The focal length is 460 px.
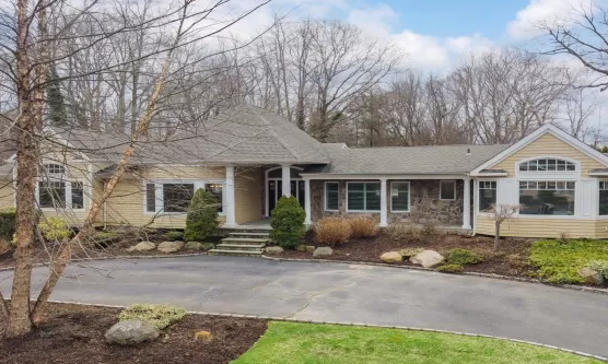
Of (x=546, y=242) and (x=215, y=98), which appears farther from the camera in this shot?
(x=546, y=242)

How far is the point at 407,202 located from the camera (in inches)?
741

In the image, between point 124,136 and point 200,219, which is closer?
point 124,136

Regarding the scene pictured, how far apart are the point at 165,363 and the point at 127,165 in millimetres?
2988

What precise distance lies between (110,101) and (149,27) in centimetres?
374

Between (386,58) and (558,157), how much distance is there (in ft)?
78.9

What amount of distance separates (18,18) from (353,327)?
6721 millimetres

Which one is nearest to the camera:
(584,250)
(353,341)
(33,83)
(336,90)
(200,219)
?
(33,83)

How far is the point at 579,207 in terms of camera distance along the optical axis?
51.7 ft

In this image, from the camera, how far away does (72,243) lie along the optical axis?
641 centimetres

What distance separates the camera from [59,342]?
6.68 m

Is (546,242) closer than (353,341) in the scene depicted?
No

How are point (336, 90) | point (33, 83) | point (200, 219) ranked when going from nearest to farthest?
point (33, 83)
point (200, 219)
point (336, 90)

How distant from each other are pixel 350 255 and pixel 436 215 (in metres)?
5.09

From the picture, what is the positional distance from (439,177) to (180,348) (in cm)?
1328

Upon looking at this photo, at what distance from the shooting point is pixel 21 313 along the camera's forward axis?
6736 mm

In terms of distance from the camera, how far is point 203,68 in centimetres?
656

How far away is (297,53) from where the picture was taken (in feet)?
123

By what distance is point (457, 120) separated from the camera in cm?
4115

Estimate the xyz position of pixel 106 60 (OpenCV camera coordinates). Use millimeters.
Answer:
(-2884, -1770, 6729)

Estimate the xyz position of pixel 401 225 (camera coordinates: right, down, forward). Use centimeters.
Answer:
(358, 161, 1704)

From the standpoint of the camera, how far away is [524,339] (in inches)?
301

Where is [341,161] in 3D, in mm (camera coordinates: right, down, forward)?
(1637, -903, 20326)
